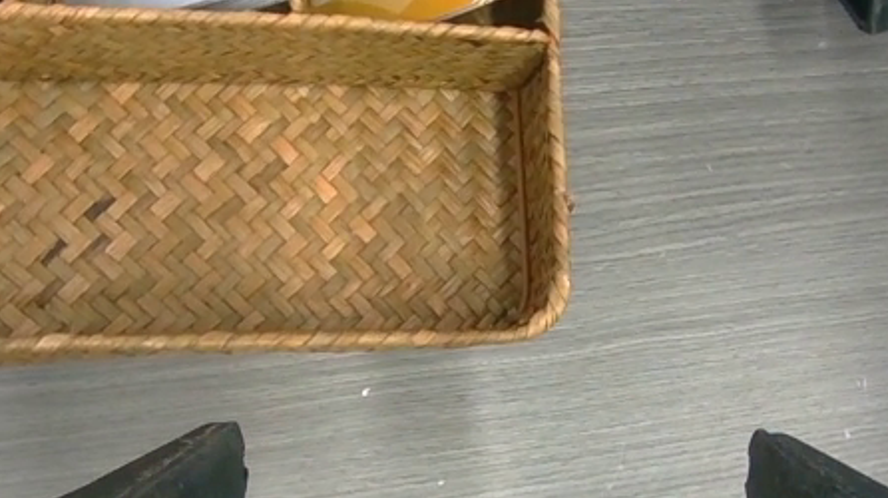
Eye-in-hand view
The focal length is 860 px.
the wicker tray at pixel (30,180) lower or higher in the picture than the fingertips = higher
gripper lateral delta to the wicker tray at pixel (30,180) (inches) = 6.7 left
